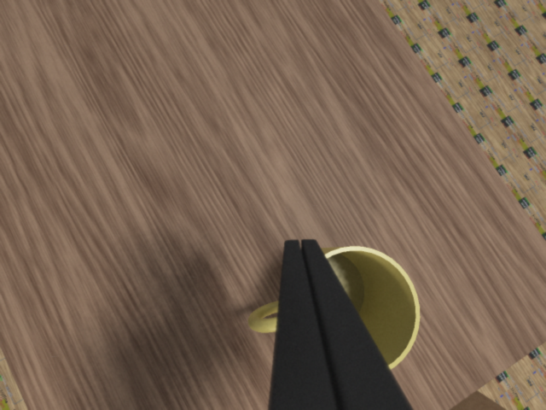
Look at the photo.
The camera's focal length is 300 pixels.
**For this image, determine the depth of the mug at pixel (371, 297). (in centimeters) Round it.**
30 centimeters.

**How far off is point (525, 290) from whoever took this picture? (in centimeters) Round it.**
33 centimeters.

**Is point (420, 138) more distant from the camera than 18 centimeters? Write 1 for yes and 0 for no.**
1

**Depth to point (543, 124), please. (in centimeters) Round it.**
130 centimeters.

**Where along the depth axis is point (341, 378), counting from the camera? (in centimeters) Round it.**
5 centimeters.

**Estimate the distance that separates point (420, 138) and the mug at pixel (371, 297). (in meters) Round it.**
0.19 meters.

